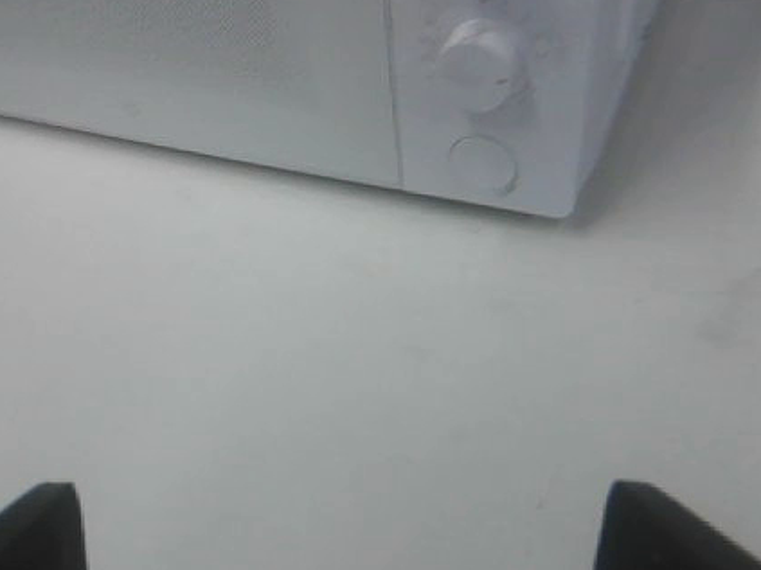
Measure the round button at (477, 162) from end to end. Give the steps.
Real span: about 3.5 cm
Opposite edges: (451, 156), (517, 172)
Apparent span = sqrt((517 - 451)^2 + (172 - 156)^2) = 68 px
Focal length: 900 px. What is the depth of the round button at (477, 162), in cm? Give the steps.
Distance = focal length * real span / apparent span = 900 * 3.5 / 68 = 46.3 cm
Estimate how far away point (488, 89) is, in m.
0.400
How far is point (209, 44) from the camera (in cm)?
47.2
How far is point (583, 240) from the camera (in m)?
0.476
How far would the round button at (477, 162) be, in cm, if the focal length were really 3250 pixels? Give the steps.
Distance = focal length * real span / apparent span = 3250 * 3.5 / 68 = 167.3 cm
